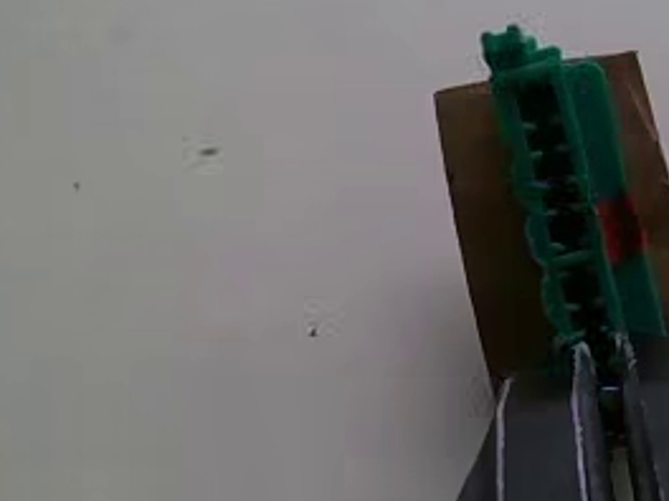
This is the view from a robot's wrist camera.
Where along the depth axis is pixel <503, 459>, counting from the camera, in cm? approximately 7.9 cm
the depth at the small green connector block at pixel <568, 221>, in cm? approximately 10.0 cm
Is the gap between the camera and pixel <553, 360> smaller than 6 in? yep
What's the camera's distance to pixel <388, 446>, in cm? approximately 12.4 cm
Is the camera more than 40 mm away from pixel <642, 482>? yep
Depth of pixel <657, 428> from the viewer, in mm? approximately 76 mm
